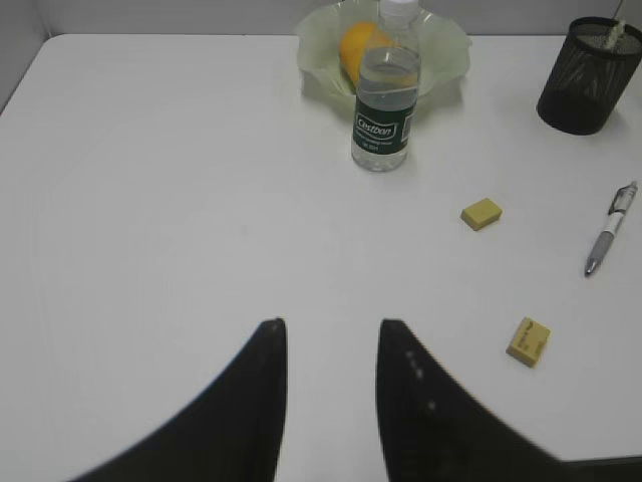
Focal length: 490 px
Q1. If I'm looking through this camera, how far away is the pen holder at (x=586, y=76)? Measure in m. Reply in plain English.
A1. Seen from the camera, the pen holder at (x=586, y=76) lies at a depth of 0.517m.

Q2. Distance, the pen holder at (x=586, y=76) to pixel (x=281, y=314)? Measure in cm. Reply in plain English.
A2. The distance of the pen holder at (x=586, y=76) from pixel (x=281, y=314) is about 40.0cm.

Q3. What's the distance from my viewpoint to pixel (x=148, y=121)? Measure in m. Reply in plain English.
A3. In camera coordinates, pixel (x=148, y=121) has a depth of 0.550m.

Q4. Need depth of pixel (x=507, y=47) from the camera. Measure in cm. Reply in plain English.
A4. The camera sees pixel (x=507, y=47) at a depth of 68.0cm.

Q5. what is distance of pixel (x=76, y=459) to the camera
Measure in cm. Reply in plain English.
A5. Pixel (x=76, y=459) appears at a camera distance of 32.0cm.

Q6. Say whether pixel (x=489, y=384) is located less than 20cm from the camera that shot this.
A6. no

